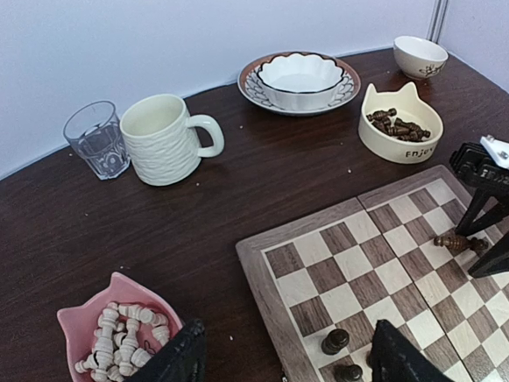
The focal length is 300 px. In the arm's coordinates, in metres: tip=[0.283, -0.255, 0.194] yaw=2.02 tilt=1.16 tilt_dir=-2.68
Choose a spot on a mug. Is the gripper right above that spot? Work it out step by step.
Mug: at (166, 152)
Spot straight below the gripper: (290, 375)
Offset right in the picture ~ -0.150 m
Offset up in the picture ~ 0.228 m
Picture right, in the arm's axes = (cos(yaw), sin(yaw)) = (cos(2.02), sin(2.02)) = (-0.434, 0.901)
Picture up, in the arm's axes = (-sin(yaw), cos(yaw)) = (-0.901, -0.434)
Move = offset right * picture right + offset up * picture up = -0.150 * (-0.434, 0.901) + 0.228 * (-0.901, -0.434) = (-0.140, -0.234) m
New position = tip + move = (0.283, -0.255) + (-0.140, -0.234) = (0.143, -0.489) m
Distance to move = sqrt((-0.140)**2 + (-0.234)**2) = 0.273 m
Lined up (within 0.02 m)? 0.273 >= 0.02, so no
